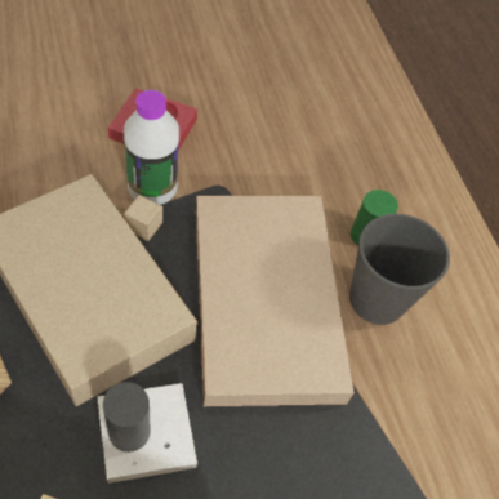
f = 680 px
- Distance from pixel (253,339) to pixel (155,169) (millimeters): 215
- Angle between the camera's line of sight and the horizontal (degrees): 55
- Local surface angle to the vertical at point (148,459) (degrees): 90
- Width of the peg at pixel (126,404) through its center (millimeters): 40
